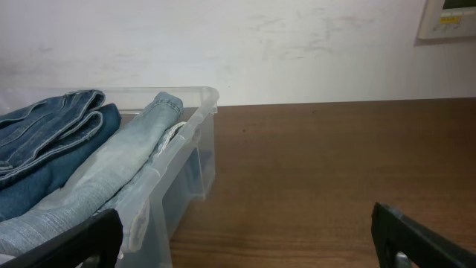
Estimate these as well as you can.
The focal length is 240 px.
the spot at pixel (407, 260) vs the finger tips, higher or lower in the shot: lower
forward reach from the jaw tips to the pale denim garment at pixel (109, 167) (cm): 12.7
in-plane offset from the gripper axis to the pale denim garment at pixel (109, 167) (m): 0.124 left, 0.058 down
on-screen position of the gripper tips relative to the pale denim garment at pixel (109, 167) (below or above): below
